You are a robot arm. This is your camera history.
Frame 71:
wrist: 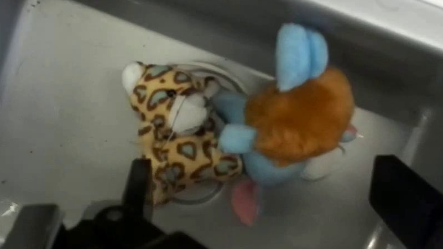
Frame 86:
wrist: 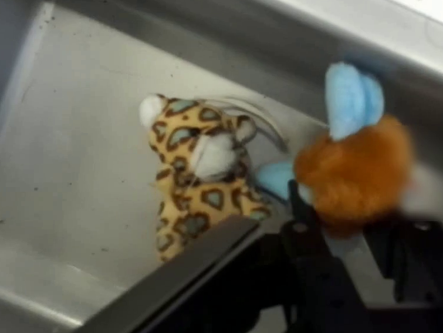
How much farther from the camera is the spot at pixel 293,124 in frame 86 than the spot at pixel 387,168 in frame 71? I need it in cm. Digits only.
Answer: 4.3
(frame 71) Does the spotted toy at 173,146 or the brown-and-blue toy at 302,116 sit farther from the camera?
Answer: spotted toy
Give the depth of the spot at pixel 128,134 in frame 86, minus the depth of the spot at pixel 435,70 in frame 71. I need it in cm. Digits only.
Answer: 3.2
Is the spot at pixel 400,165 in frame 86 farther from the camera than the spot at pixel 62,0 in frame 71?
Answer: No
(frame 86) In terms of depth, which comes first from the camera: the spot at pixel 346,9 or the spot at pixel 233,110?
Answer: spot at pixel 346,9
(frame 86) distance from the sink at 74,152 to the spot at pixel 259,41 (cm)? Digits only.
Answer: 9.6
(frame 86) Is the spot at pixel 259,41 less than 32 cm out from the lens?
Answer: Yes
